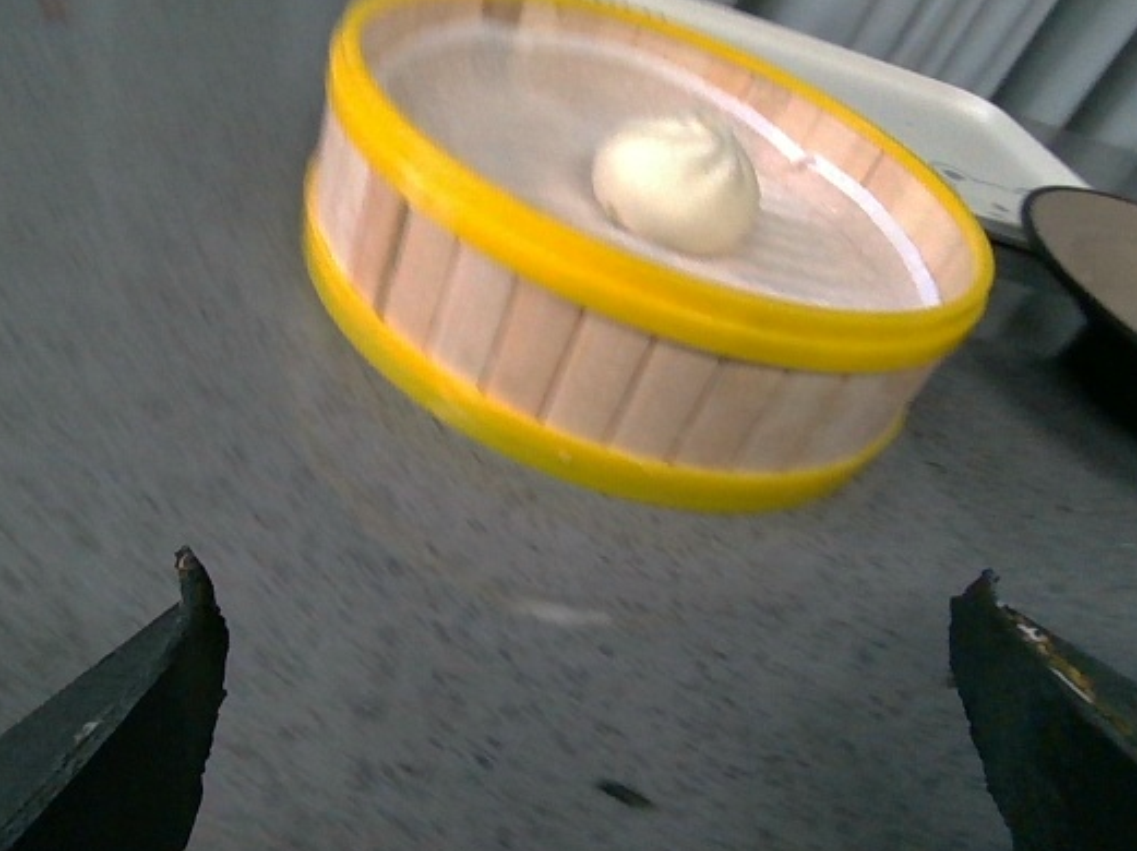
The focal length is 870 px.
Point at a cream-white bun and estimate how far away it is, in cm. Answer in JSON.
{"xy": [677, 180], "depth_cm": 27.4}
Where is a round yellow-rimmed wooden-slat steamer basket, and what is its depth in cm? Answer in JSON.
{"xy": [548, 361], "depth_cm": 21.4}
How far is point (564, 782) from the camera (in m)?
0.170
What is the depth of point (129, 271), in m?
0.240
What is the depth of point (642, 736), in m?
0.183
